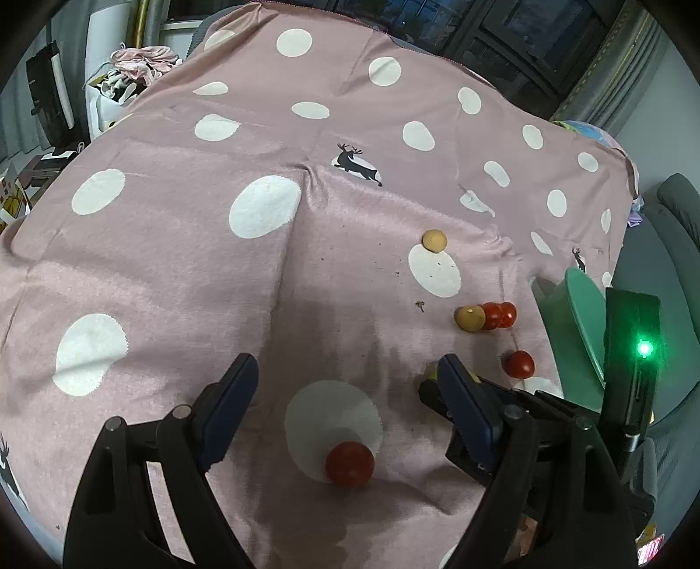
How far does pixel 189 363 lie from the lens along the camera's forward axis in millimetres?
132

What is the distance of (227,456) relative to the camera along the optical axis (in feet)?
0.330

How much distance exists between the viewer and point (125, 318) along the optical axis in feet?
0.452

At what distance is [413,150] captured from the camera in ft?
1.359

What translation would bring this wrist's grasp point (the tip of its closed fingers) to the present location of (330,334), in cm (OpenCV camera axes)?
(-1.4, 0.1, 6.3)

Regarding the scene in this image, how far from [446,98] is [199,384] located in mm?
617

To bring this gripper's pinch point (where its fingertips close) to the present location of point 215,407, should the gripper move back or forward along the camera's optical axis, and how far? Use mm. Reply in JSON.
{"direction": "back", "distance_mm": 57}

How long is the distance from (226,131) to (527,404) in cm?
42.1

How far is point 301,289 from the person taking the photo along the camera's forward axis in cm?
20.5

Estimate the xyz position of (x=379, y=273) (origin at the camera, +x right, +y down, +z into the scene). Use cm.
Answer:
(2.7, -1.2, 24.5)

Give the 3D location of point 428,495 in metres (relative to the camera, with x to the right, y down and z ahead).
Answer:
(0.049, 0.131, 0.125)

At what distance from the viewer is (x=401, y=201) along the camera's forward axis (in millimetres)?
274

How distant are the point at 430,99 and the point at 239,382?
0.579m

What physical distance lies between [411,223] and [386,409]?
0.645 feet

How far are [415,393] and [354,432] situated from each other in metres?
0.058

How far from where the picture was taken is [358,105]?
1.398ft

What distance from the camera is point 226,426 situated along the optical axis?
7.5 centimetres

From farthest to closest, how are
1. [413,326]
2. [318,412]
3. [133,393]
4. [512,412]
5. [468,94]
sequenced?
[468,94]
[413,326]
[318,412]
[133,393]
[512,412]

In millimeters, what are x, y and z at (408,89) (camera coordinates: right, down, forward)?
(118, -397, 425)

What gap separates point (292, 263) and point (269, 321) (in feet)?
0.226

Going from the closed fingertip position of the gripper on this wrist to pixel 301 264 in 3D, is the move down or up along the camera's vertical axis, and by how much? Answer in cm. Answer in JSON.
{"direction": "up", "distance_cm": 5.3}

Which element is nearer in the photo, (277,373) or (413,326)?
(277,373)

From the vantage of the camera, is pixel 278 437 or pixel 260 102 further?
pixel 260 102

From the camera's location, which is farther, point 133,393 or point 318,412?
point 318,412

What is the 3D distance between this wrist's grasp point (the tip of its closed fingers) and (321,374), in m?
0.053

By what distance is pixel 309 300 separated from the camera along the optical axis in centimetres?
20.2

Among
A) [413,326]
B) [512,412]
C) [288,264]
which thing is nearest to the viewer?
[512,412]
